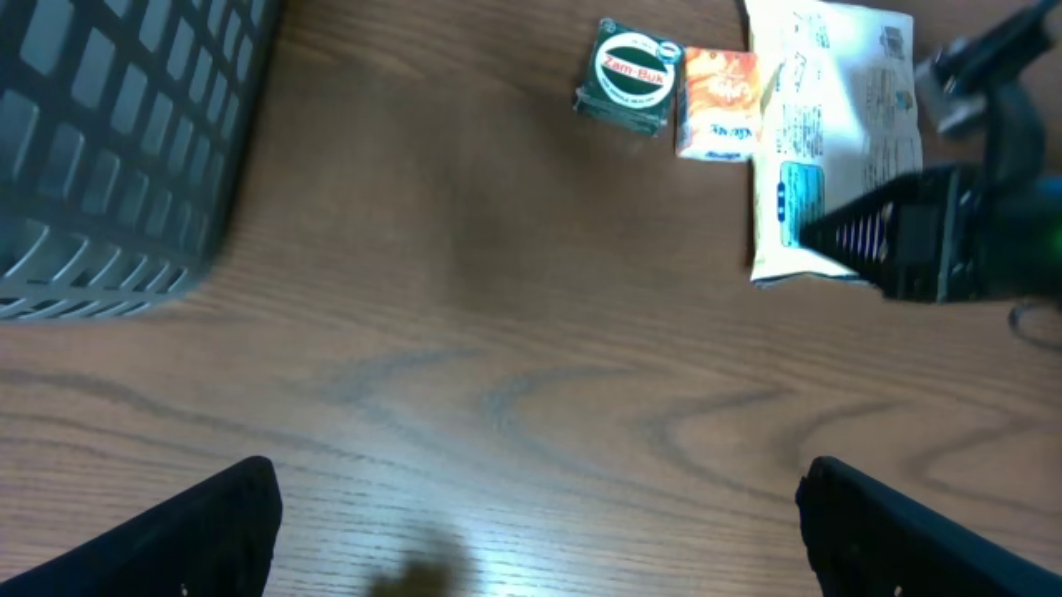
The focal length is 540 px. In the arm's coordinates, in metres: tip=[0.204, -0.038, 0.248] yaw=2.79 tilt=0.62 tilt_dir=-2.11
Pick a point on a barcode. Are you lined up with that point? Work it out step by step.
Barcode: pixel (890, 38)
Going straight down, the gripper lands at: (479, 412)
Error right in the picture ≈ 0.280 m
Error up in the picture ≈ 0.261 m
Picture right, in the arm's axes = (cos(yaw), sin(yaw)) = (cos(2.79), sin(2.79)) = (-0.939, 0.344)
Picture up, in the arm's axes = (-sin(yaw), cos(yaw)) = (-0.344, -0.939)
Move = error right · picture right + error up · picture up = 0.280 · (-0.939, 0.344) + 0.261 · (-0.344, -0.939) = (-0.353, -0.149) m
Goal = tip + move = (0.204, -0.038) + (-0.353, -0.149) = (-0.149, -0.187) m
Length of the move = √((-0.353)² + (-0.149)²) = 0.383 m
Lined up (within 0.02 m)? 0.383 ≥ 0.02, so no
